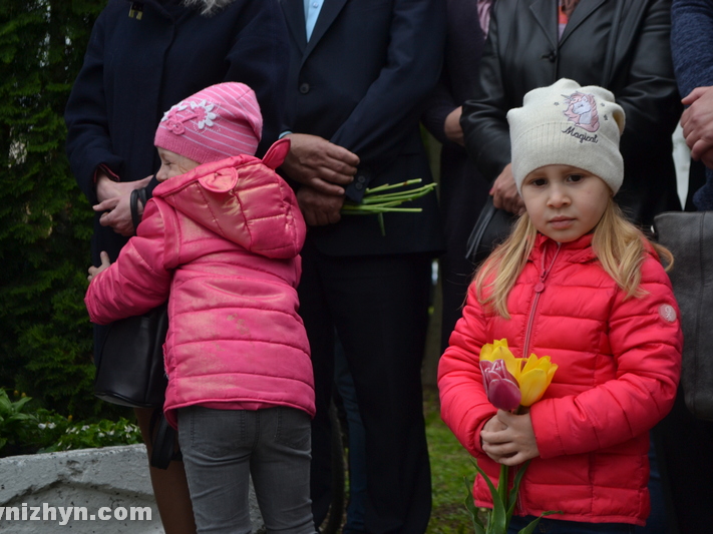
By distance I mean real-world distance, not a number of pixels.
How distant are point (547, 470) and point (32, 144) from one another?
3027 mm

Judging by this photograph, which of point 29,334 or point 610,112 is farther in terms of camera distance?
point 29,334

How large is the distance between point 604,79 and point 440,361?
1113mm

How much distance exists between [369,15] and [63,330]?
6.68 ft

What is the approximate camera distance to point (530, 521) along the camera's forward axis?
2316 millimetres

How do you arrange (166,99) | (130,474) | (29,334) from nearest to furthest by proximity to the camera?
(166,99)
(130,474)
(29,334)

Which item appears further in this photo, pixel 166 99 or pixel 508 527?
pixel 166 99

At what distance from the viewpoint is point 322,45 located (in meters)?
3.37

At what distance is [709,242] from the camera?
240 cm

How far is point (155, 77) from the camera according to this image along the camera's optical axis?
9.56ft

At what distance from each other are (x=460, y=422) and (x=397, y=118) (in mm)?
1357

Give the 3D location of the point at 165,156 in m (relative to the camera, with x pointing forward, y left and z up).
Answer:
(2.71, 0.55, 0.32)

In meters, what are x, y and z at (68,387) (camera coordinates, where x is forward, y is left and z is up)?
(4.24, 1.30, -0.55)

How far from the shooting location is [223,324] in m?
2.47

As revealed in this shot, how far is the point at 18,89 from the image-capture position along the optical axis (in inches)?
171

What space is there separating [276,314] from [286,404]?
0.25 meters

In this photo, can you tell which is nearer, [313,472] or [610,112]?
[610,112]

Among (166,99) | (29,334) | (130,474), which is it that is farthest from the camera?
(29,334)

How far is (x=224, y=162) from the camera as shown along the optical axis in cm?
257

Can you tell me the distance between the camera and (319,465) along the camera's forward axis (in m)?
3.64

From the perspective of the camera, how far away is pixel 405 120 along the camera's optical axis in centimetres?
335

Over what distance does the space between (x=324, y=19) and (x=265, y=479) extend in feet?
5.51

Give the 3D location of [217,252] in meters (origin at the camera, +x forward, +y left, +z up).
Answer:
(2.57, 0.38, 0.04)
